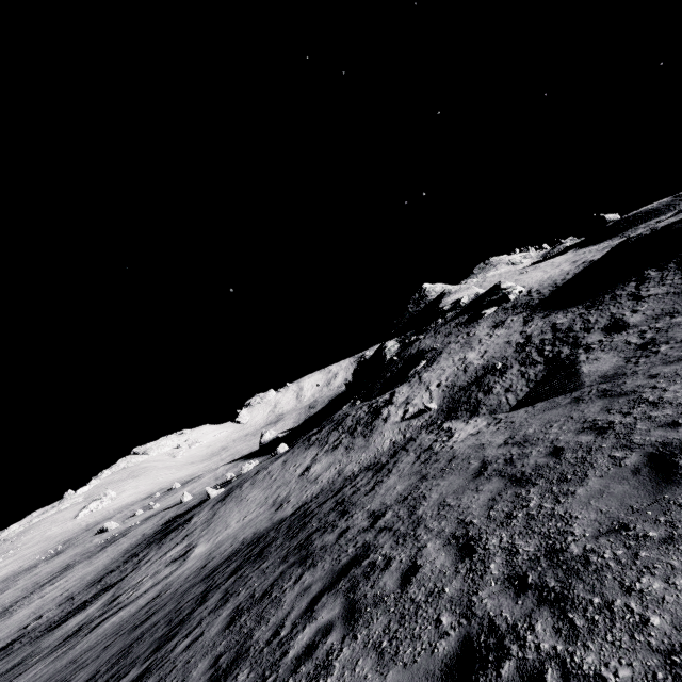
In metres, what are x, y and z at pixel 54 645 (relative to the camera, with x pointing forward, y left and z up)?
(15.48, 12.99, -13.81)

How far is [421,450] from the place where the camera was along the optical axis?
1466 cm

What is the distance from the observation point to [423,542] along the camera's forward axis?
21.4 ft

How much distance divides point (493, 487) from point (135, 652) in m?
10.5

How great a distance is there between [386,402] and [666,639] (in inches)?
1015

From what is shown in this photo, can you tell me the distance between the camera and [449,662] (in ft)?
12.0

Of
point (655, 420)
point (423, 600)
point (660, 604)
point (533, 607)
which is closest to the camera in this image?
point (660, 604)

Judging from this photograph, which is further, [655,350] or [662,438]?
[655,350]

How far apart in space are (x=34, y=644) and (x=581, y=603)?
25.5 meters

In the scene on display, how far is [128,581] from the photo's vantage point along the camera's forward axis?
20.0m

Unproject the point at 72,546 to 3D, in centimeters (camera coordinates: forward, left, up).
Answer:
(5766, 4531, -3468)

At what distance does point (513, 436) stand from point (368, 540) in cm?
519

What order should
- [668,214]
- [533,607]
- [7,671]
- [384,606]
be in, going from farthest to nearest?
1. [668,214]
2. [7,671]
3. [384,606]
4. [533,607]

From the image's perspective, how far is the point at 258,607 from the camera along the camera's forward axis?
7652 mm

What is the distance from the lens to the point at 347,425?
91.4ft

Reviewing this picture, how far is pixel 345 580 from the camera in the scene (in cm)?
668

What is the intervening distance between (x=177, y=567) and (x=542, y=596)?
19966 millimetres

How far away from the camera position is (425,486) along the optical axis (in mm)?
9680

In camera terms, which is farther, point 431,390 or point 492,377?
point 431,390

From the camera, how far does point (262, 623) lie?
6805mm

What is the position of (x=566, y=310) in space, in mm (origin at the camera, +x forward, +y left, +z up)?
(23500, -15532, 2093)

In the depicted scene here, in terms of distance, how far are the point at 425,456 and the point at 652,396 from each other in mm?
7482

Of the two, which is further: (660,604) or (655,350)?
(655,350)
